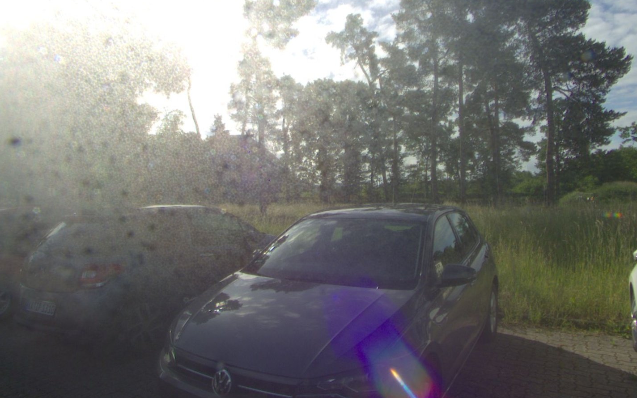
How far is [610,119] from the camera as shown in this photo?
39.4 metres

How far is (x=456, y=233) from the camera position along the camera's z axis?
3945mm

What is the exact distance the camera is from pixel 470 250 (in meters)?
4.07

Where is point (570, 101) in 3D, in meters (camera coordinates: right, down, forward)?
(22.92, -8.54, 42.17)

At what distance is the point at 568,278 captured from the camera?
272 inches

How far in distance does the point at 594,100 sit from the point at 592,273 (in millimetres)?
42083

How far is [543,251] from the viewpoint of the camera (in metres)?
7.49

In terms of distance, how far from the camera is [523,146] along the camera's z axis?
48.4 meters

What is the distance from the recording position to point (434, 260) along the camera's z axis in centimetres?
313

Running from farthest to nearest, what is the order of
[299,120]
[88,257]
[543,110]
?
[299,120], [543,110], [88,257]

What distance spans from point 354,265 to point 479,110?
44895mm

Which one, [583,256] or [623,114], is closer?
[583,256]

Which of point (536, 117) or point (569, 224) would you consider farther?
point (536, 117)

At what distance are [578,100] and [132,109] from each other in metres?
38.7

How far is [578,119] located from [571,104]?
2.84 m

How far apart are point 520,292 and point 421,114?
5239 cm

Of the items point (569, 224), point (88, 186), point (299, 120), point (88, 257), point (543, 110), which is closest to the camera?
point (88, 257)

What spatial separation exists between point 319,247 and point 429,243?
60.8 inches

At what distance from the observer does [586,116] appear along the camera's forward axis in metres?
41.5

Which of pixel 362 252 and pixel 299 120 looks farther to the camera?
pixel 299 120

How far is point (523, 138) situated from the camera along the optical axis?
4862 cm

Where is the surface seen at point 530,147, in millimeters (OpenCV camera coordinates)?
(22210, -5196, 48213)

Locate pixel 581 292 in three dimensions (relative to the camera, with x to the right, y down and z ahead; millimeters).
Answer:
(3319, 1145, 5825)
